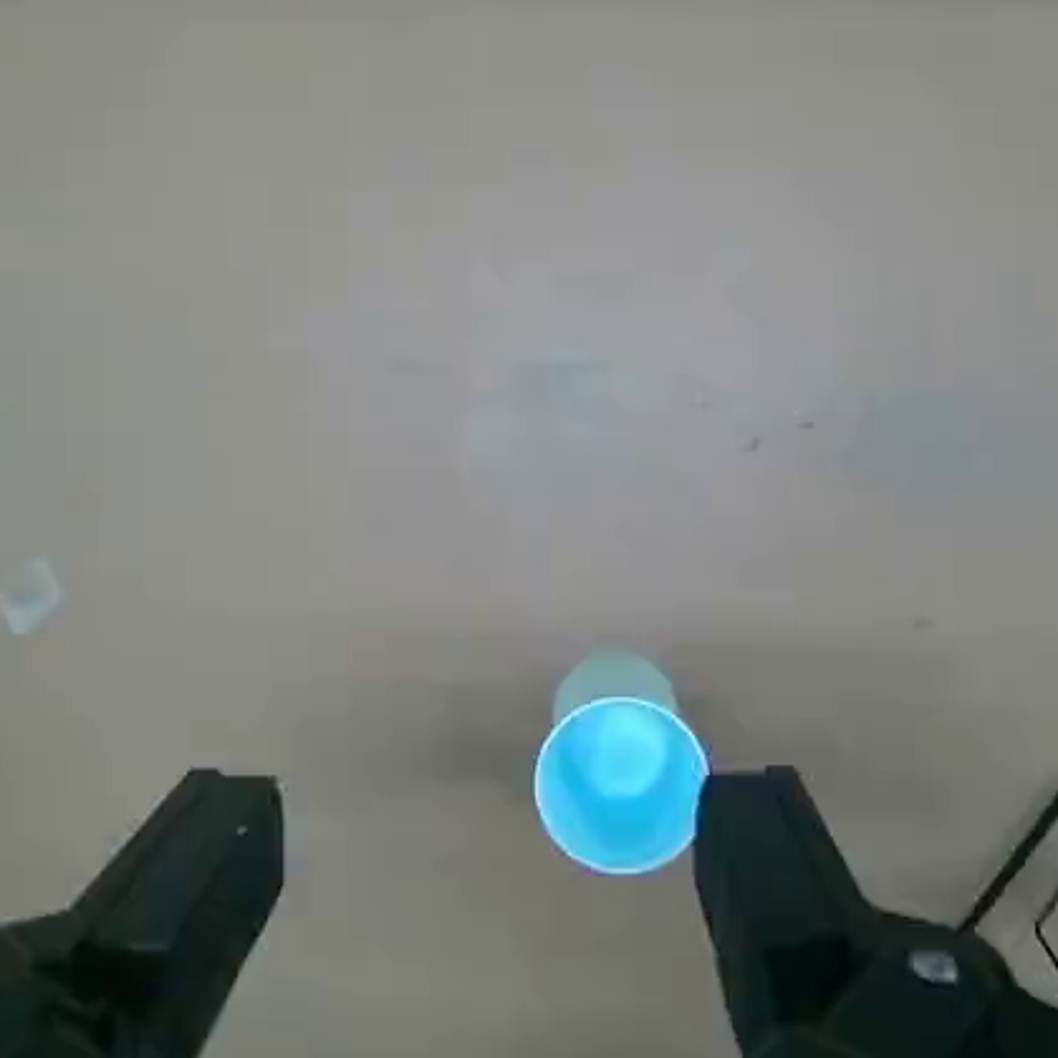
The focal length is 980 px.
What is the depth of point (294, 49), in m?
0.594
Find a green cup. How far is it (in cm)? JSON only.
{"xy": [617, 677], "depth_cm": 54.9}
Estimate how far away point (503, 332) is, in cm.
59.0
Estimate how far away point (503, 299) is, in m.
0.590
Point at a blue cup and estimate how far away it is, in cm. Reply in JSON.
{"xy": [622, 784], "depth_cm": 52.1}
